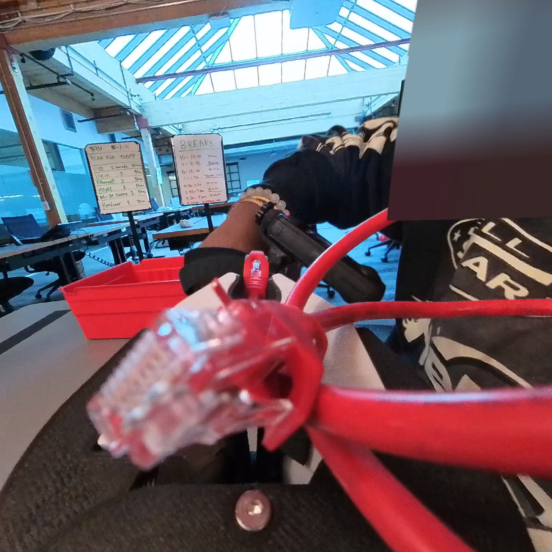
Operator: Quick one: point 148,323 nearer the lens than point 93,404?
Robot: No.
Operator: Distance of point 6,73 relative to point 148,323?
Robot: 5.135 metres.
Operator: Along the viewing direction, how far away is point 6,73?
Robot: 3.726 metres.
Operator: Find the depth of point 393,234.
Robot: 0.417 metres.
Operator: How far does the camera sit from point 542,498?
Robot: 0.156 metres.
